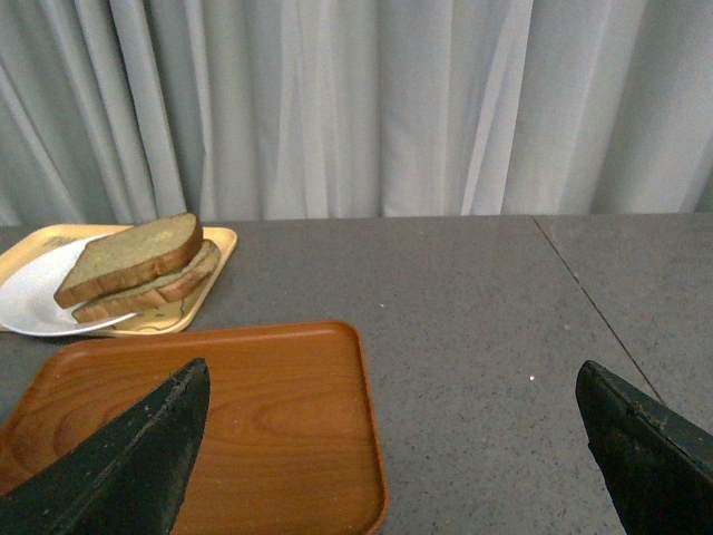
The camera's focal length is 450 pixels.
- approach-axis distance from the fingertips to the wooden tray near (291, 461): 15 cm.
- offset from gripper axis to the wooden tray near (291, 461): 6 cm to the left, 23 cm down.
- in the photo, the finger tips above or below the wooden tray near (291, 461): Above.
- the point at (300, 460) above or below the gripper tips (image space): Below.
